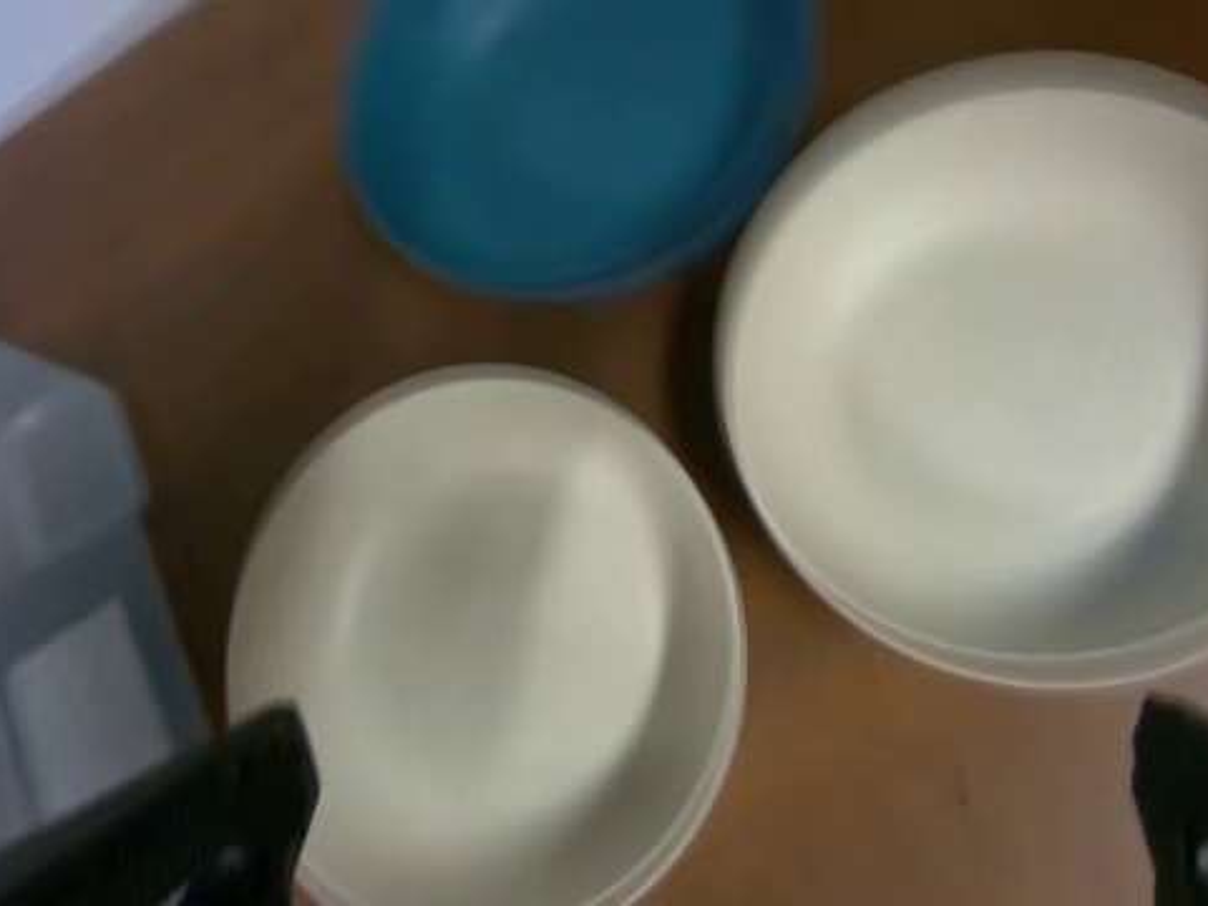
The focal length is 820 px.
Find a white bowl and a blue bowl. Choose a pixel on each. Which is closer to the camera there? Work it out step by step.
White bowl: at (1055, 343), depth ≈ 31.3 cm
Blue bowl: at (570, 129), depth ≈ 38.2 cm
Comparison: 31.3 < 38.2
Closer to the camera: white bowl
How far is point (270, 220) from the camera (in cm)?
41.3
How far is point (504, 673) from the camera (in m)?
0.333
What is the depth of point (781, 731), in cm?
30.7
